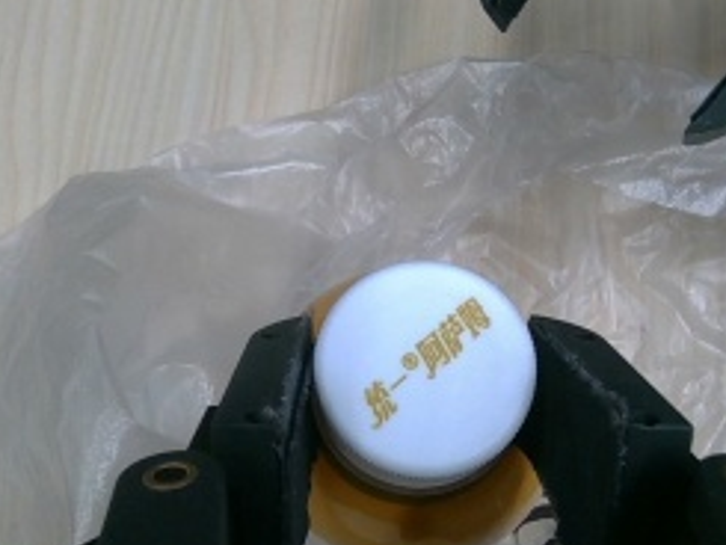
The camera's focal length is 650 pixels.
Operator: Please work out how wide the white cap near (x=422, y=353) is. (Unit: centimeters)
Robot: ~3.0 centimeters
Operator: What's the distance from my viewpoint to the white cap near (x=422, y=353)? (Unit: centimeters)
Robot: ~8.8 centimeters
